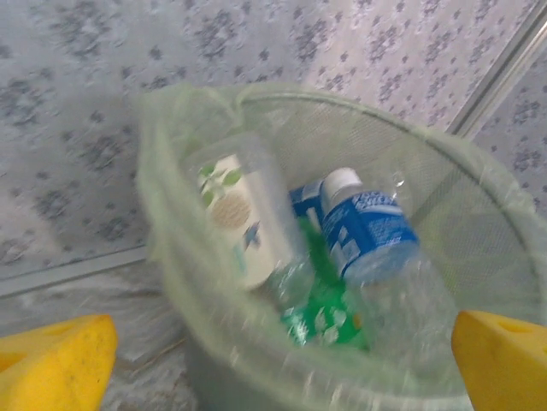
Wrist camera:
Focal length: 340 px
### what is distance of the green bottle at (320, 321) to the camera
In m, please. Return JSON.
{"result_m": 0.24}

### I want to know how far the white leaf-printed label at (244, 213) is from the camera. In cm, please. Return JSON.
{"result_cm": 20}

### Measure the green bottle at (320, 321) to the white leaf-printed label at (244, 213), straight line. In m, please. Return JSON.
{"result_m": 0.10}

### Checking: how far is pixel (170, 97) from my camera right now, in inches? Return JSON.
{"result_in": 8}

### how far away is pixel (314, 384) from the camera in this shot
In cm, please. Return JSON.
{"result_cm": 14}

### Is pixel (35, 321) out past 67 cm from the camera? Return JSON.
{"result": false}

